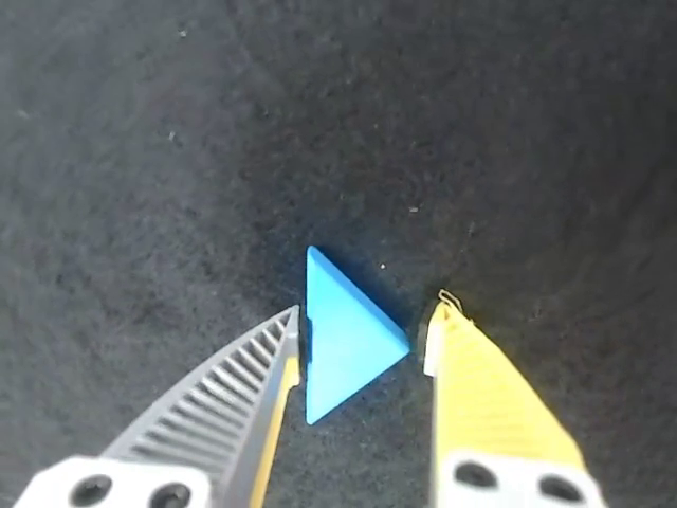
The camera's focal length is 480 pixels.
Judging from the image, how far is the point at (x=239, y=229) from the point at (x=526, y=189) (inches)? Answer: 2.4
What is the distance between the camera and the point at (x=613, y=36) (inches)? Answer: 3.4
Taking depth into account, what's the distance between the point at (x=506, y=491) and the point at (x=613, y=36) (inches)? Answer: 3.1
Kindly provide the distance between the point at (x=417, y=68) and the point at (x=231, y=467). Report lengths in inches. Answer: 3.0
How far back from the lens is the point at (x=506, y=491) (inches)? Answer: 2.7
Identify whichever of the point at (x=231, y=467) and the point at (x=239, y=229) lies farther from the camera. Answer: point at (x=239, y=229)
